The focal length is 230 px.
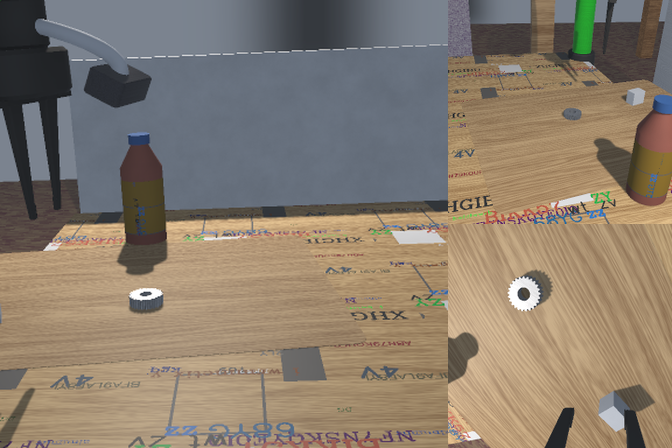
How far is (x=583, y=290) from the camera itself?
236 mm

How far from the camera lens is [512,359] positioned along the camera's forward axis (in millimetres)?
286

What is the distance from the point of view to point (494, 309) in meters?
0.27

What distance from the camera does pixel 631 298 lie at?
0.743 feet

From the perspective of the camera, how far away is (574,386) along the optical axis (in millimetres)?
280

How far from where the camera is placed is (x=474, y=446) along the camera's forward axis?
1627mm

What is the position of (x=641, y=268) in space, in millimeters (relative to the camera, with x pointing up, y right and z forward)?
(69, 80, 213)

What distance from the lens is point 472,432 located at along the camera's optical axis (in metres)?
0.36

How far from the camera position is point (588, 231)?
21.3 cm

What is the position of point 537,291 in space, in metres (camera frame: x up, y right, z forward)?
(0.046, -0.025, 0.236)

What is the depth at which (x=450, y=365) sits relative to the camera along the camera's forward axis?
31.6cm
